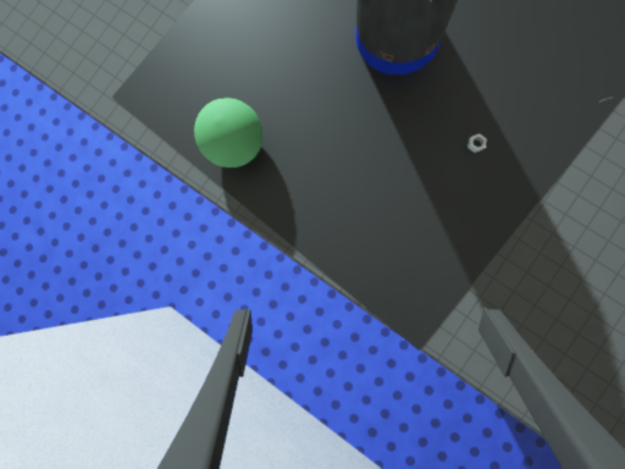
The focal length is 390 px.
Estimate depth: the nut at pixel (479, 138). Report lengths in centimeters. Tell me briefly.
25.2 cm.
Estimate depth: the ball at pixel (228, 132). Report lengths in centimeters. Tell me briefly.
22.7 cm.
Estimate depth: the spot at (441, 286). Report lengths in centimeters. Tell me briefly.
24.7 cm.
